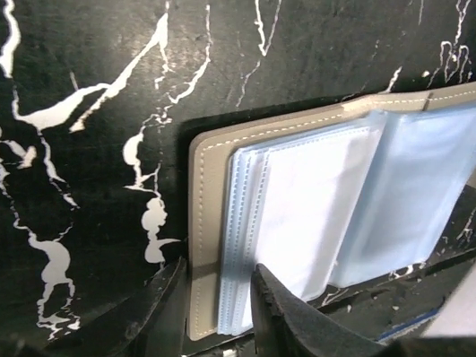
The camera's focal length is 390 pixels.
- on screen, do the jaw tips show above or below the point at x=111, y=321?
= above
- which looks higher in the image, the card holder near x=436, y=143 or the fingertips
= the card holder near x=436, y=143
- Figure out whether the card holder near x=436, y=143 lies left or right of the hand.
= right
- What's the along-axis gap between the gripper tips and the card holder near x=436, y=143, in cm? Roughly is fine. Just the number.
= 4
